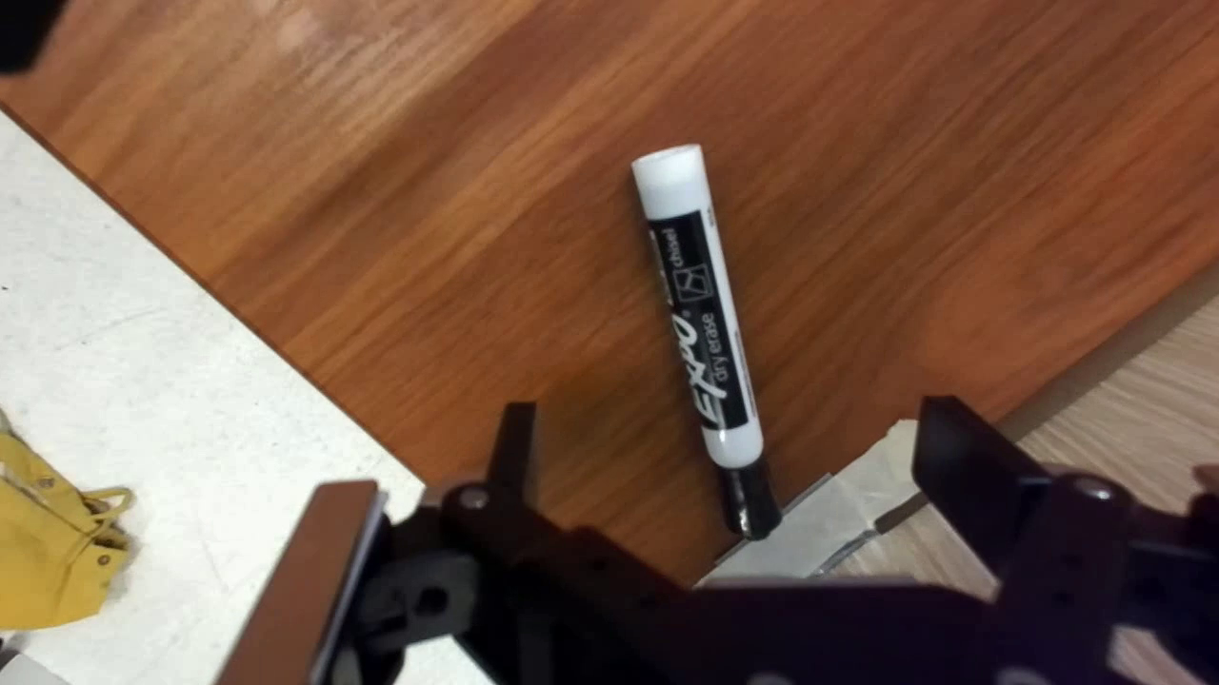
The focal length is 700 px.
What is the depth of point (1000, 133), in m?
0.195
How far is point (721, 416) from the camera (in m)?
0.200
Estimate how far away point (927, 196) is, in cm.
19.9
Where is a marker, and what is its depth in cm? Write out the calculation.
Pixel: (700, 304)
Edge pixels: (678, 352), (740, 338)
Span in the image = √((740 − 678)² + (352 − 338)²) = 64 px
True span ≈ 1.8 cm
Distance from the camera = focal length × true span / span in the image = 700 × 1.8 / 64 = 19.7 cm
